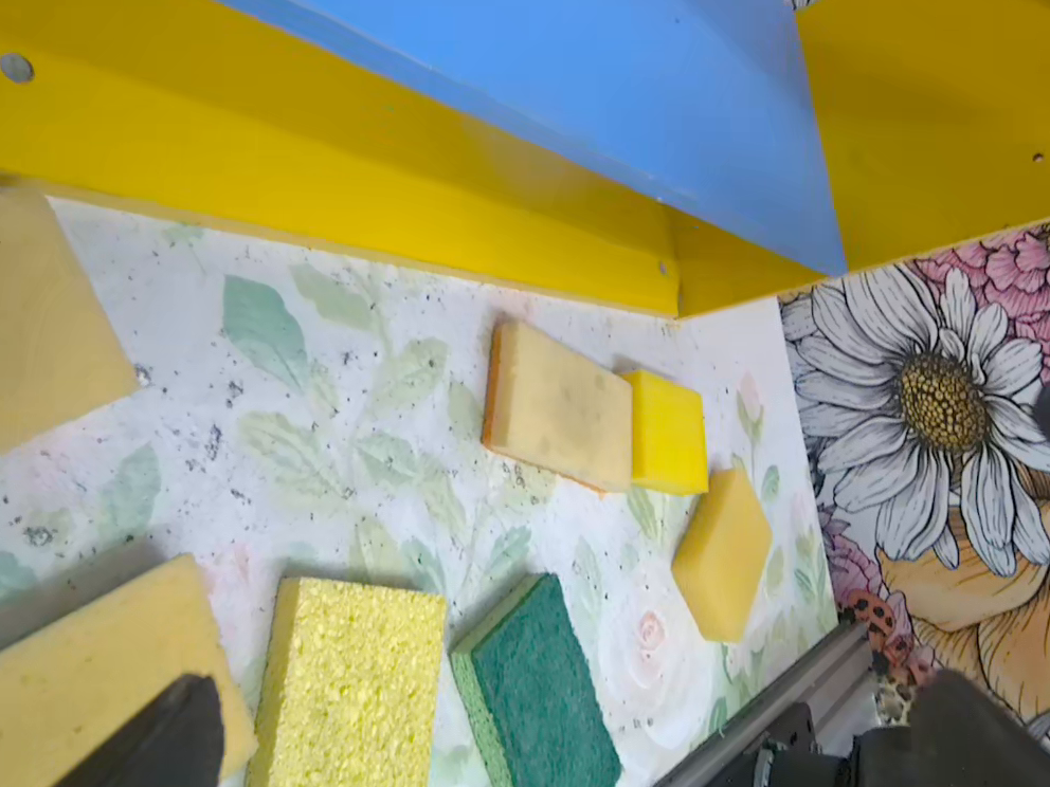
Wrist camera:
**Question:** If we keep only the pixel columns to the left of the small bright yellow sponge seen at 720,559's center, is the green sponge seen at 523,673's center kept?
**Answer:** yes

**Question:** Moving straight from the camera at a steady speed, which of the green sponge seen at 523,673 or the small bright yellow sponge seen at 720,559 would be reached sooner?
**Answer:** the green sponge

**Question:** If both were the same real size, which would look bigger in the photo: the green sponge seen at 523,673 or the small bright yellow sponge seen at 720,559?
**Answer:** the green sponge

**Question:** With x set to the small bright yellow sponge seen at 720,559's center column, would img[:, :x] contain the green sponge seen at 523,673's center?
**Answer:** yes

